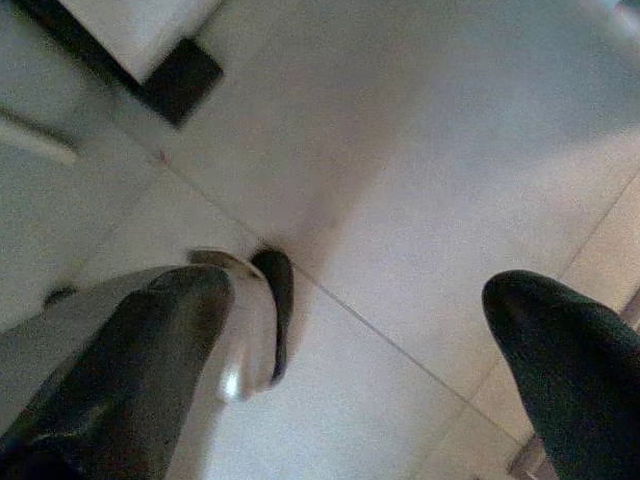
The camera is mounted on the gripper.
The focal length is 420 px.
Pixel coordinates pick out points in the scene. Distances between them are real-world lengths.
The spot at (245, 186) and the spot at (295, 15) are 252 mm apart.
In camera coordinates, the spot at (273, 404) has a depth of 615 mm.
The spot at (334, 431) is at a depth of 616 mm.
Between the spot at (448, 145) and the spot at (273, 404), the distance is 453 mm.
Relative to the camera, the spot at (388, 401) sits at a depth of 616 mm.
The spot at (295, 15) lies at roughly 585 mm from the camera.
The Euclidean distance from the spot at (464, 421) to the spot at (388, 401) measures 117 mm.
